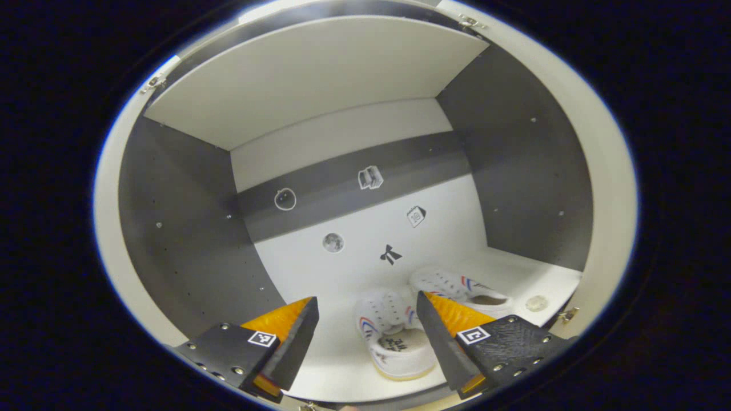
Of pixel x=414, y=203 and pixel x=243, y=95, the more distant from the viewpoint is pixel x=414, y=203.
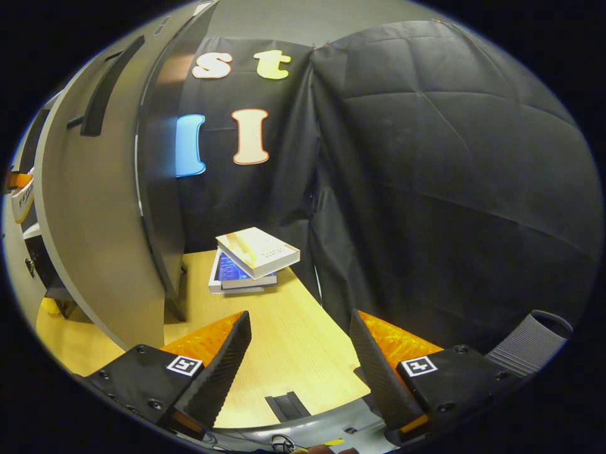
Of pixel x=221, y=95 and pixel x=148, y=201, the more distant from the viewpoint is pixel x=221, y=95.
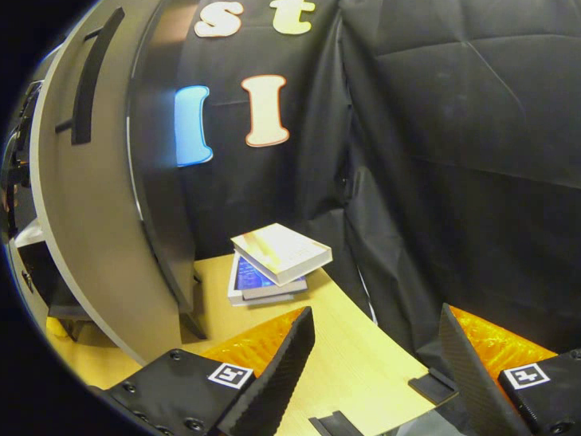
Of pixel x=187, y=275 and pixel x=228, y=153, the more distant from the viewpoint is pixel x=228, y=153.
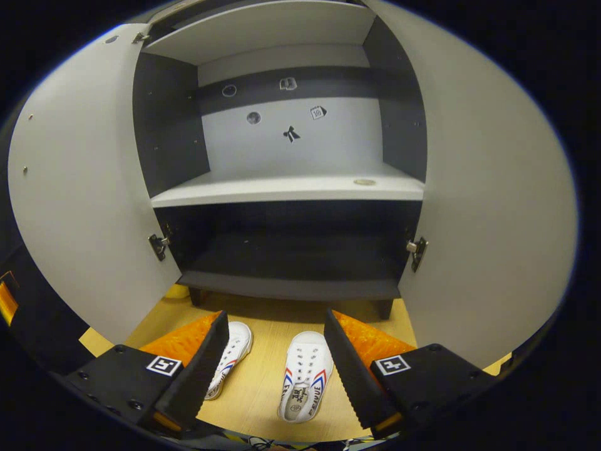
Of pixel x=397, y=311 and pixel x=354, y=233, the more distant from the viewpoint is pixel x=354, y=233.
